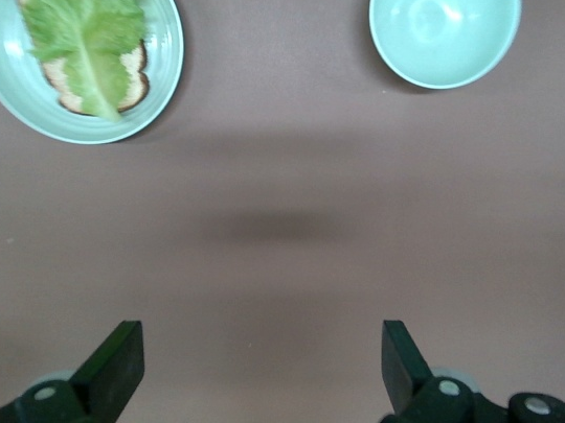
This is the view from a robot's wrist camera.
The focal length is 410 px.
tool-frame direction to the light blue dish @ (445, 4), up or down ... Up.
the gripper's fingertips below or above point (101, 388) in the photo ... Above.
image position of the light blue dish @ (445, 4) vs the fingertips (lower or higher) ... Higher.
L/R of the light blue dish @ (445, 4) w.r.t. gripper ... Right.
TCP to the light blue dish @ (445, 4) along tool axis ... 25.1 centimetres.
